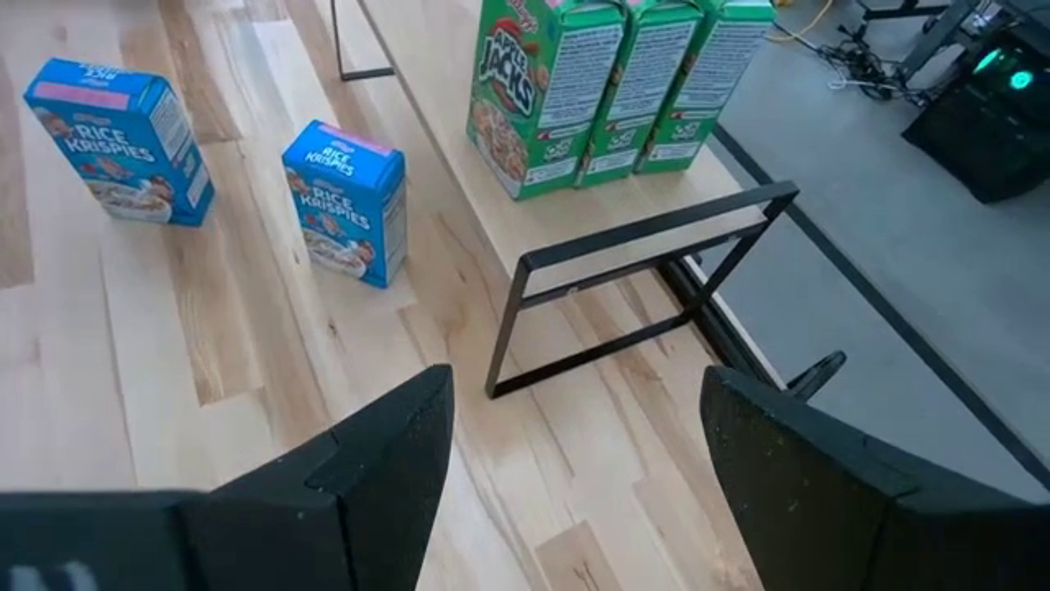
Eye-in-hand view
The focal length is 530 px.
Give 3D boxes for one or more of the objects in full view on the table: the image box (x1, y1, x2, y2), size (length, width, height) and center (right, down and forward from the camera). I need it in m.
1. blue cereal box: [284, 120, 407, 287], [0.078, 0.041, 0.123], [-0.131, -0.058, 0.411] m

